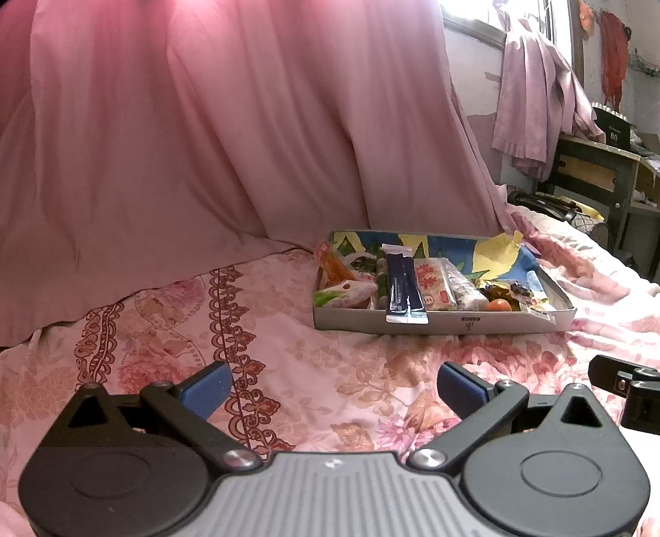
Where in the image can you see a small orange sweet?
[499,304]

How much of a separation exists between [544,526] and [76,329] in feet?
1.539

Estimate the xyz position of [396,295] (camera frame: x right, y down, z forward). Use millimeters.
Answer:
(77, 31, 369)

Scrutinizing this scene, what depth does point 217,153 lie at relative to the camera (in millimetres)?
512

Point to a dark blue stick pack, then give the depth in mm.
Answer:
[404,288], 381 mm

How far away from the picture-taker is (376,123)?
1.869 feet

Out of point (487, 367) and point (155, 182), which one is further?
point (155, 182)

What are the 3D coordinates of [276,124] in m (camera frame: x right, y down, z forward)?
(-0.097, -0.263, 0.545)

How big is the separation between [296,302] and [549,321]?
33.8cm

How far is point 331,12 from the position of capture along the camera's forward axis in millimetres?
444

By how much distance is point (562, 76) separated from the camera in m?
0.674

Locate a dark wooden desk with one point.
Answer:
(602, 166)

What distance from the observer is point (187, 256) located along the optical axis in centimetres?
49.6

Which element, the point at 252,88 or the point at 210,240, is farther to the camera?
the point at 210,240

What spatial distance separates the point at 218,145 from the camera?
504 millimetres

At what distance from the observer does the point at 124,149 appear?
45.1cm

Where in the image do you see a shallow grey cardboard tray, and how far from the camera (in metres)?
[476,325], 0.356 metres

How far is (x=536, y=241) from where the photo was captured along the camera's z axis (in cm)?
57.9

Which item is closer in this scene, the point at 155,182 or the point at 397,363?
the point at 397,363

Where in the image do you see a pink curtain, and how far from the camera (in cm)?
(180, 135), 49.0 cm

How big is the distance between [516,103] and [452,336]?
80.1 centimetres

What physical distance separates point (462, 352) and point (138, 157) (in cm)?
58.4
